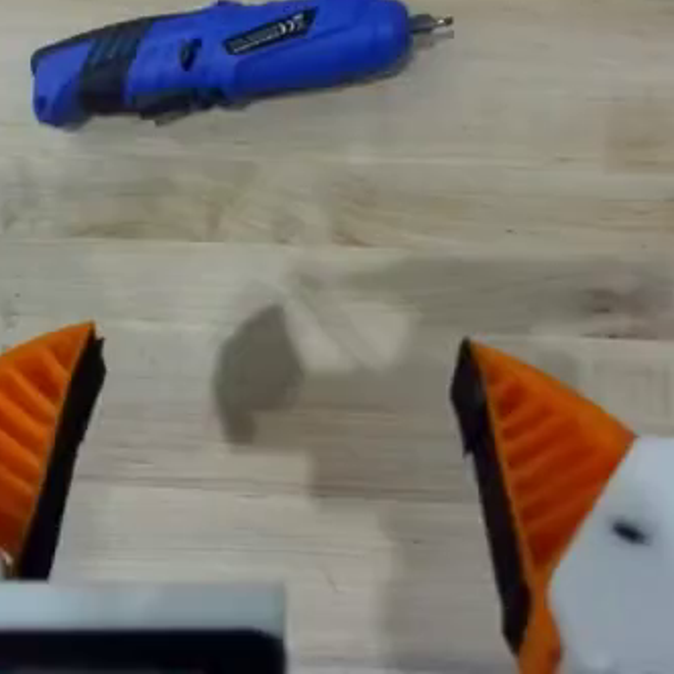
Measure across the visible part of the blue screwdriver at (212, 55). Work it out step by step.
Real size ≈ 22.0 cm
Opposite edges: (33, 89), (425, 16)
Size in the image = √((425 − 33)² + (89 − 16)²) = 399 px
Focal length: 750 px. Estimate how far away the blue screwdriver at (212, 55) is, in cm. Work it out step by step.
Distance = focal length × real size / size in the image = 750 × 22.0 / 399 = 41.4 cm
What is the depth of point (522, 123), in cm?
41.6
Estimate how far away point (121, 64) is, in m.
0.39
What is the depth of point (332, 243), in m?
0.42
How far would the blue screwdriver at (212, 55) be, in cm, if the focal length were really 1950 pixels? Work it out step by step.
Distance = focal length × real size / size in the image = 1950 × 22.0 / 399 = 107.5 cm
